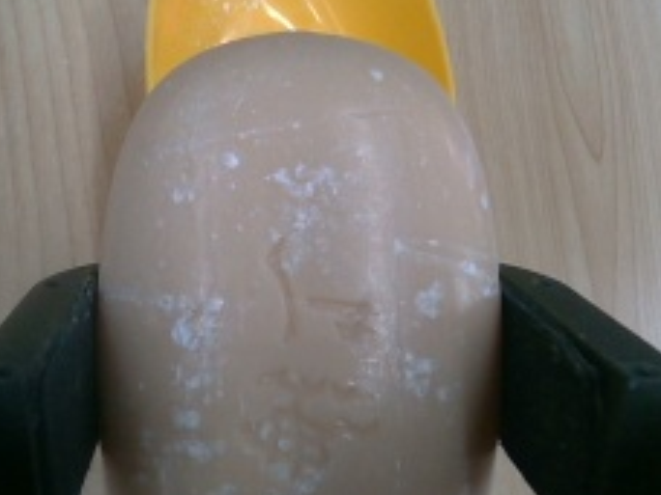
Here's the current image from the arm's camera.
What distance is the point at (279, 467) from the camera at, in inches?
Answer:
2.7 inches
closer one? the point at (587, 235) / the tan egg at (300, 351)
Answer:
The tan egg at (300, 351)
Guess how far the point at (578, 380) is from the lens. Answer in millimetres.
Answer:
75 millimetres
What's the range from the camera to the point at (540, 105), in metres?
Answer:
0.241 metres
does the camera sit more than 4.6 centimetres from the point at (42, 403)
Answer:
Yep
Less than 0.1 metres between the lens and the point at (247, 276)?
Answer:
Yep
